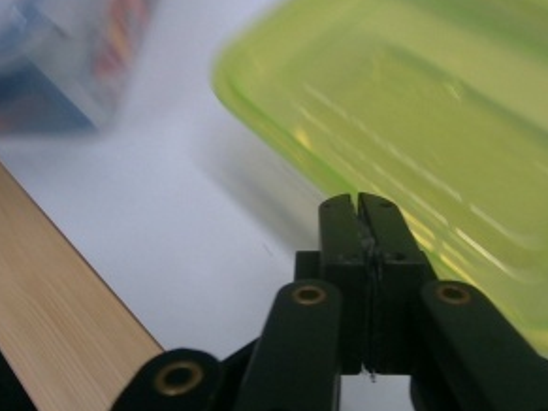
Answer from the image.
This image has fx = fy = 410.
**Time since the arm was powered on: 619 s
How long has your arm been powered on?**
619 seconds

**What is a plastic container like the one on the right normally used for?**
Storing food or small items

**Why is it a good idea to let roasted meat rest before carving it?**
Resting helps the meat hold on to its juices when it is cut.

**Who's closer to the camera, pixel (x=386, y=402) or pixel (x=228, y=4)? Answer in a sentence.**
It looks like pixel (x=386, y=402) is nearer.

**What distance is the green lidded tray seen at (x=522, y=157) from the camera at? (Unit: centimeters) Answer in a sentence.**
The camera is 16.1 cm from the green lidded tray seen at (x=522, y=157).

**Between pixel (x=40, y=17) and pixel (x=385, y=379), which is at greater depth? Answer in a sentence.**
It would be pixel (x=40, y=17).

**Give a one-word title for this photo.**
Gripper

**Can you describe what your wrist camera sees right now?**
My black gripper, with its jaws closed, is over a white surface beside a translucent yellow-green plastic container. A strip of light wood runs along the lower left, and a blurry clear item with blue and reddish colours sits in the upper left.

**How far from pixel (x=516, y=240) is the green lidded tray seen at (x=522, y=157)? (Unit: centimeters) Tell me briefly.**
Roughly 3.8 cm.

